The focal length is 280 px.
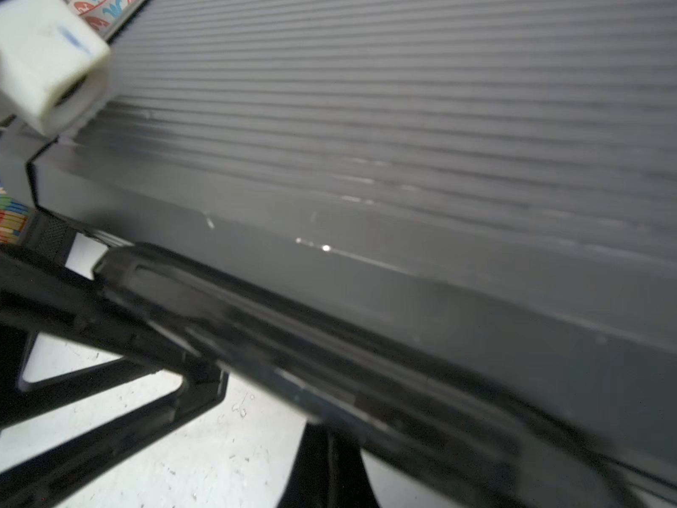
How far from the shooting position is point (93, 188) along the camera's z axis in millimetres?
84

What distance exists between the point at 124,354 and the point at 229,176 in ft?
0.20

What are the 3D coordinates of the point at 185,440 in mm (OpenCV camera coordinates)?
(-82, 92, 148)

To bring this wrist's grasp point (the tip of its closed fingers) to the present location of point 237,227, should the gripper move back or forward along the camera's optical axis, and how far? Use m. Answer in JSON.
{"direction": "back", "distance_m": 0.026}

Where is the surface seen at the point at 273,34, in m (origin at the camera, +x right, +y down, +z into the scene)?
(-0.022, -0.068, 0.094)

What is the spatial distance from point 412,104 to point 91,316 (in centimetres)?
9.8

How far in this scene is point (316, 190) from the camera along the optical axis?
0.06 m

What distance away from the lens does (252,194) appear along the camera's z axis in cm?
6.9

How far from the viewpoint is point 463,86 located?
0.212 ft

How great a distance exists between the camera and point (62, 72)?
3.12 inches

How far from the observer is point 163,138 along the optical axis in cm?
8.4

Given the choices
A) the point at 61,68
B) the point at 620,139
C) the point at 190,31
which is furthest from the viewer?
the point at 190,31

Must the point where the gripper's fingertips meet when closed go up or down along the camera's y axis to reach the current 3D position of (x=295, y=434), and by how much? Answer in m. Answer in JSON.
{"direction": "down", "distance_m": 0.030}

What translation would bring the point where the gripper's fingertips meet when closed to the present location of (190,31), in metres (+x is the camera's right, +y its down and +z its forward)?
(-0.058, -0.134, 0.018)

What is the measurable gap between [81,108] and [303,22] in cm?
7.7

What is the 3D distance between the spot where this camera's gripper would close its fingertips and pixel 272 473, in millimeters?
65

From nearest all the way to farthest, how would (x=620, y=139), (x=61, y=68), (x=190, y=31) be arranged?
(x=620, y=139), (x=61, y=68), (x=190, y=31)

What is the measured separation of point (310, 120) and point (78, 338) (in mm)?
83

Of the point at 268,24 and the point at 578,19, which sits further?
the point at 268,24

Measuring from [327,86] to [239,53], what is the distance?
0.133 feet

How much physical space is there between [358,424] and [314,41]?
3.84 inches

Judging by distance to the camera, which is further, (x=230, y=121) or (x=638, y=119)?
(x=230, y=121)

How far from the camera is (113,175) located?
8.2cm

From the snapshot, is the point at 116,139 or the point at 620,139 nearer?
the point at 620,139

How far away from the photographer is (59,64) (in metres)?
0.08

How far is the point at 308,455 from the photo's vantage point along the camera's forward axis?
0.07 m

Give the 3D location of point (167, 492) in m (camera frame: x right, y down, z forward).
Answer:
(-0.085, 0.111, 0.139)
